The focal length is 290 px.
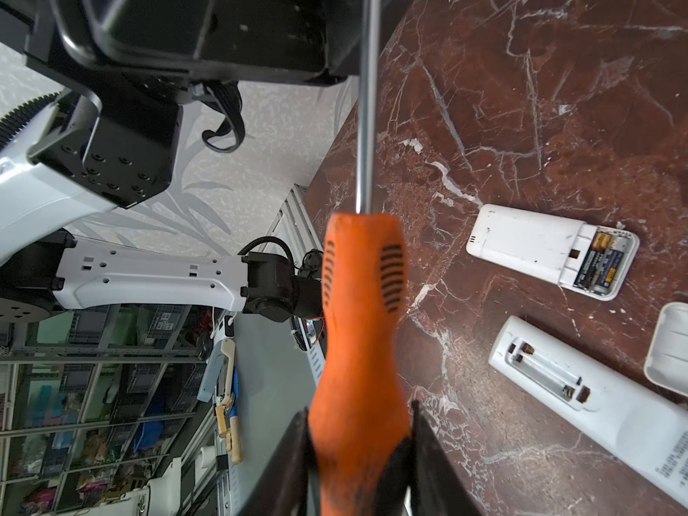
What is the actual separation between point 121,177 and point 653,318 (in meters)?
0.380

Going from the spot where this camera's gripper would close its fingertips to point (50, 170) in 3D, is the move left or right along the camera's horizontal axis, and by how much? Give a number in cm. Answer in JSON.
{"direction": "left", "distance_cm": 18.6}

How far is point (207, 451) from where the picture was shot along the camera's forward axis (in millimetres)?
738

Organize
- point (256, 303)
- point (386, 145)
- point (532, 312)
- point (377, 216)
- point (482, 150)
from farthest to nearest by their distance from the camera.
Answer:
1. point (386, 145)
2. point (256, 303)
3. point (482, 150)
4. point (532, 312)
5. point (377, 216)

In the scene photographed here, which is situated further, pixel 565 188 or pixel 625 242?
pixel 565 188

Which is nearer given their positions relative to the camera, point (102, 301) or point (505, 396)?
point (505, 396)

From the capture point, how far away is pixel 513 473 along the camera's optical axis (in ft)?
0.815

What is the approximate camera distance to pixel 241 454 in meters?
0.634

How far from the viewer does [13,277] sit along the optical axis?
29.5 cm

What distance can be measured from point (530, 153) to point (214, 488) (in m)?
0.916

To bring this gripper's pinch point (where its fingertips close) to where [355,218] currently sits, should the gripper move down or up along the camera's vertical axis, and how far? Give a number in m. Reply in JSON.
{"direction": "up", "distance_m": 0.060}

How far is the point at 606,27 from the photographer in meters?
0.264

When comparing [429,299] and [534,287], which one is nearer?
[534,287]

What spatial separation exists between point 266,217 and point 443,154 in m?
0.504

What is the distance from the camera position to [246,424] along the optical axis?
648 mm

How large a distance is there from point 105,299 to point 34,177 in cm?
18.9

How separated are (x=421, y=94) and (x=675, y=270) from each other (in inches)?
14.25

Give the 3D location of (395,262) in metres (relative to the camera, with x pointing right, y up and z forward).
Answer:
(0.013, -0.001, 0.071)

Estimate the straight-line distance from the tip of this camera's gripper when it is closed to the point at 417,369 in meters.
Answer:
0.277

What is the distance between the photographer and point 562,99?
0.281m

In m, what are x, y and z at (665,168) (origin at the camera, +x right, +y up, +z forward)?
(0.247, 0.065, 0.213)

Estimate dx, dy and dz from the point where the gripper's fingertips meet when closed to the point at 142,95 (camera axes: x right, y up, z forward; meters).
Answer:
(-0.124, 0.143, 0.087)

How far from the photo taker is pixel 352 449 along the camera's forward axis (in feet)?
0.229

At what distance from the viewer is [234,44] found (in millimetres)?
97

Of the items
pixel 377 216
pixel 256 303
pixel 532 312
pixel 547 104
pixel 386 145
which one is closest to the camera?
pixel 377 216

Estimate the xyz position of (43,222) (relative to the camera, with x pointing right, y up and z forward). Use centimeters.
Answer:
(-22.2, 2.5, 22.5)

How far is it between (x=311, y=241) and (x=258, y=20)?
507 millimetres
